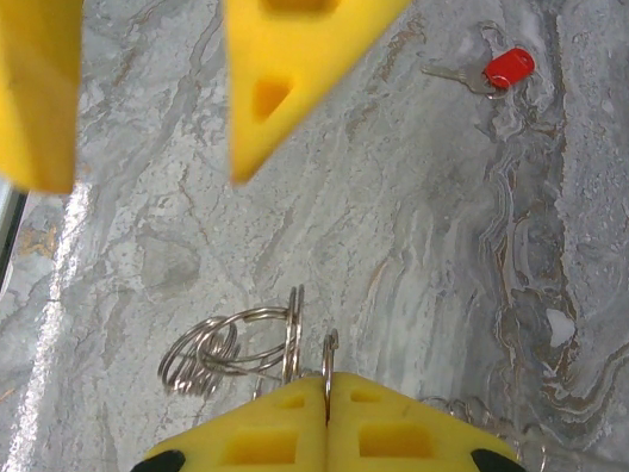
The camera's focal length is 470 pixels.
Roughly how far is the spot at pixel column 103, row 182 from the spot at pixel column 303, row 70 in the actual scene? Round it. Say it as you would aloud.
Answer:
Twenty-one centimetres.
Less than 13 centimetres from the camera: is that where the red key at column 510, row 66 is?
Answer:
No.
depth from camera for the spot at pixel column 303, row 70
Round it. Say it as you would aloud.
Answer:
Six centimetres.
